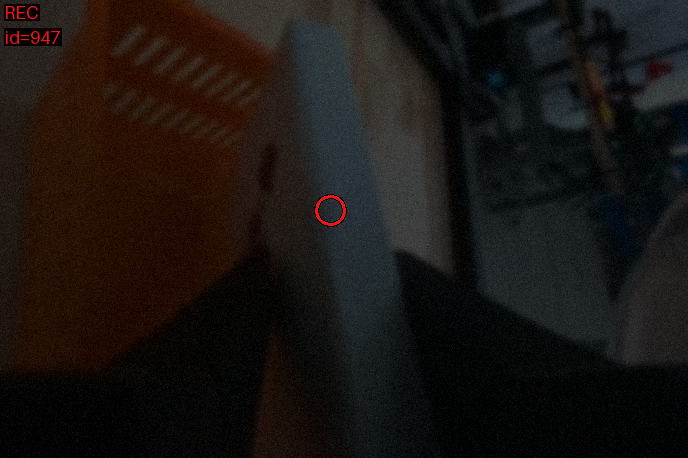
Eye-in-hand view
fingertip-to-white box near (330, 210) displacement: Left by 3 mm, up by 22 mm and back by 15 mm
